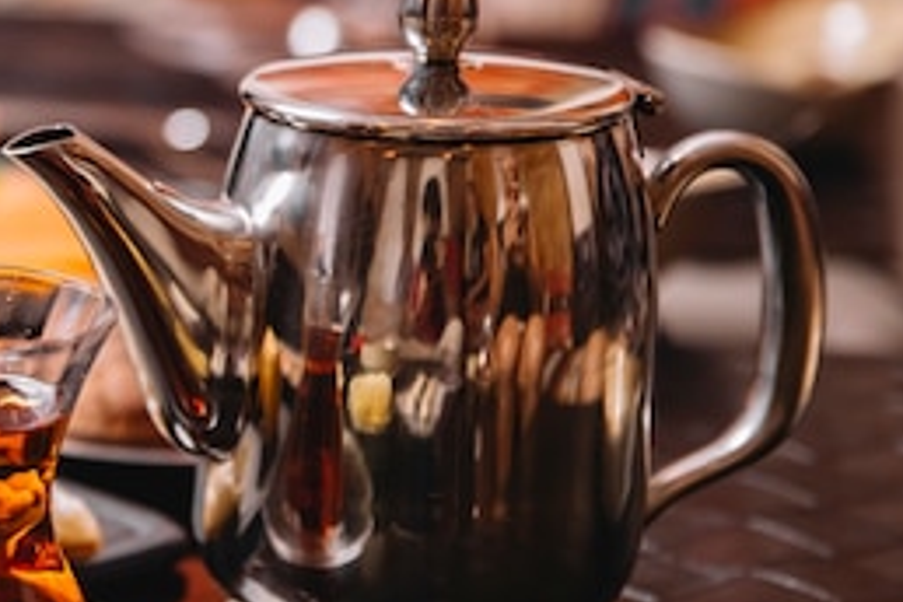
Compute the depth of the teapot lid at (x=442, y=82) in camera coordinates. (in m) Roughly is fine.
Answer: 0.91 m
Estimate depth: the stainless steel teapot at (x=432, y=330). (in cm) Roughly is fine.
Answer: 90 cm
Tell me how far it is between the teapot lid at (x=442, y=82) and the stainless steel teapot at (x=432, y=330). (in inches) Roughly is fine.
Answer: 2 in
